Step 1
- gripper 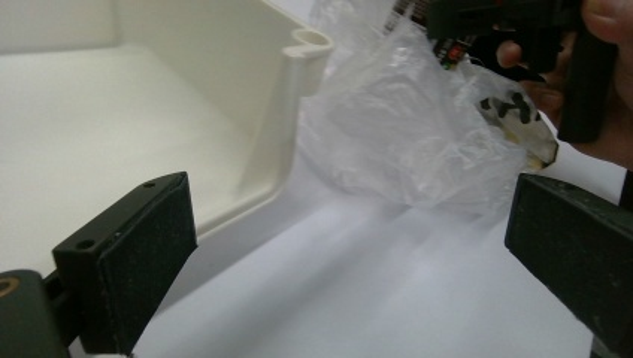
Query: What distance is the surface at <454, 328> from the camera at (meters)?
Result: Somewhere near 0.152m.
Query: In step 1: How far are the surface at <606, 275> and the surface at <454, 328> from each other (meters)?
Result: Estimated: 0.100m.
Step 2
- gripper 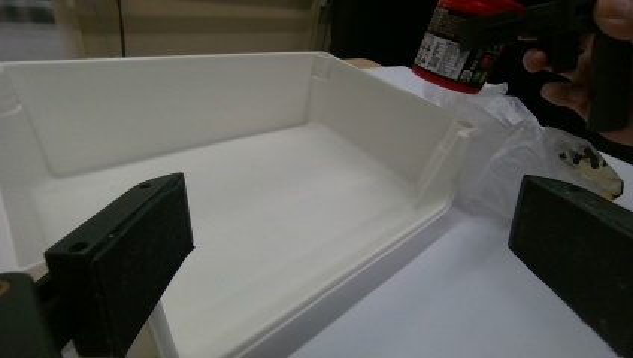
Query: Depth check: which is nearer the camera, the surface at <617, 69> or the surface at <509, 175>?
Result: The closer one is the surface at <617, 69>.
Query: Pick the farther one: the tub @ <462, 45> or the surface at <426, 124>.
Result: Looks like the surface at <426, 124>.
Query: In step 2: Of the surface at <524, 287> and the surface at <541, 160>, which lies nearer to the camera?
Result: The surface at <524, 287>, it seems.
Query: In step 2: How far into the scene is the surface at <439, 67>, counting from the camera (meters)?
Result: The depth is 0.270m.
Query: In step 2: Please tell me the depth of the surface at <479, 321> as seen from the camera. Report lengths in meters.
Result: The depth is 0.210m.
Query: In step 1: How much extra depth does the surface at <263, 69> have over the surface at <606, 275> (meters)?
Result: My estimate is 0.109m.
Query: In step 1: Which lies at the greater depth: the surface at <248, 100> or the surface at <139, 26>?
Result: My answer is the surface at <139, 26>.
